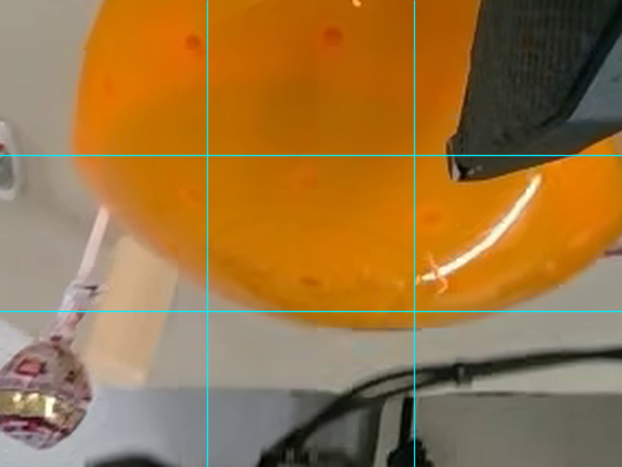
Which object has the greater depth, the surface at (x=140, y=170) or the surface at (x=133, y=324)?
It would be the surface at (x=133, y=324).

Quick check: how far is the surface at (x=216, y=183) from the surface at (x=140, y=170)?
Close to 21 mm.

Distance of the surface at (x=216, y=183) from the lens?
Roughly 192 mm from the viewpoint.

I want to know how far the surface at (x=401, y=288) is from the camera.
217 mm, roughly.

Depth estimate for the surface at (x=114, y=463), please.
I'd say 303 mm.

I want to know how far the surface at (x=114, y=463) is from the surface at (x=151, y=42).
Roughly 177 mm.

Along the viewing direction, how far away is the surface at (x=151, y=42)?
That's 180 mm.

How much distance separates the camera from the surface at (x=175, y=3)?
Maybe 177 mm.

